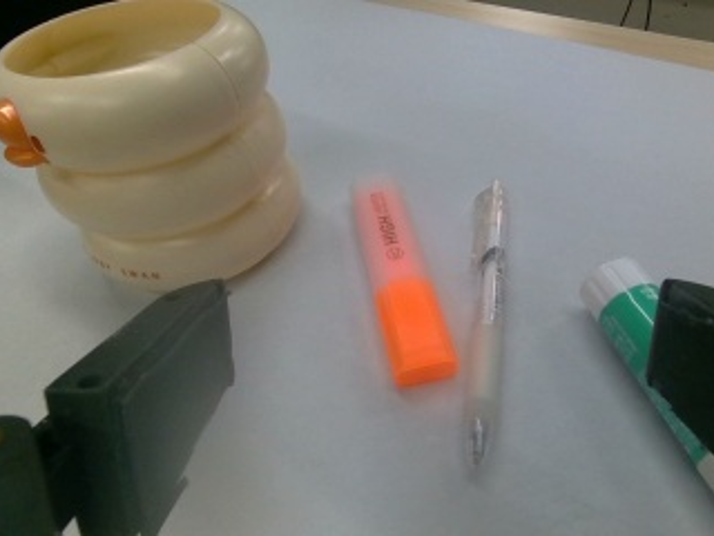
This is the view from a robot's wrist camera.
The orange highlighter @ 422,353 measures 2.2 centimeters across.
